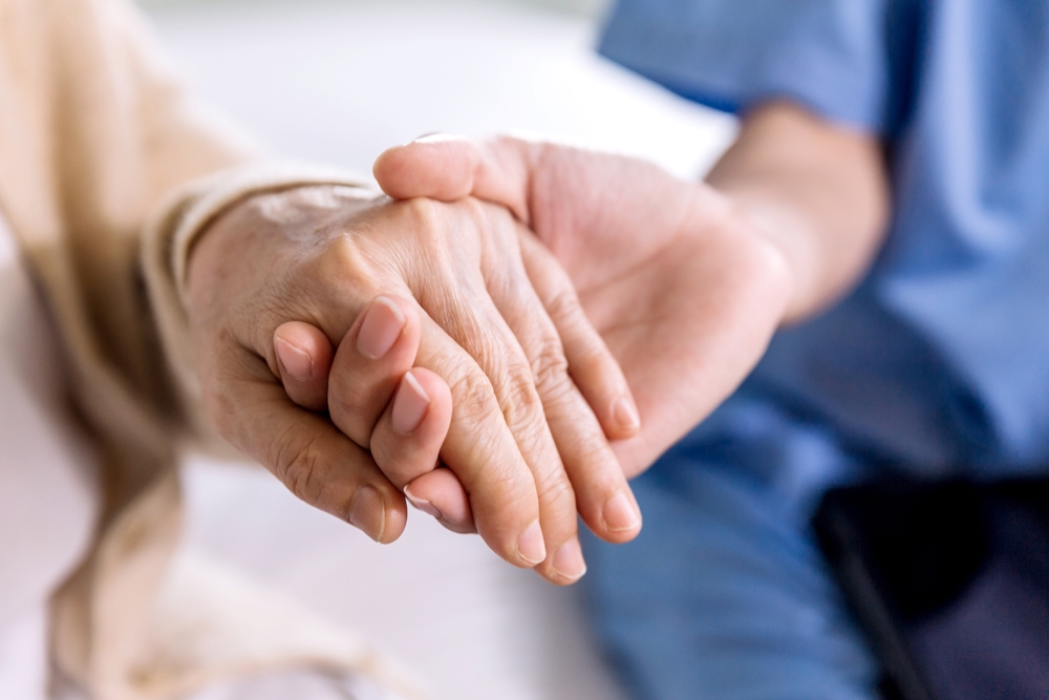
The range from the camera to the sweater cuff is three hundred sixty millimetres.
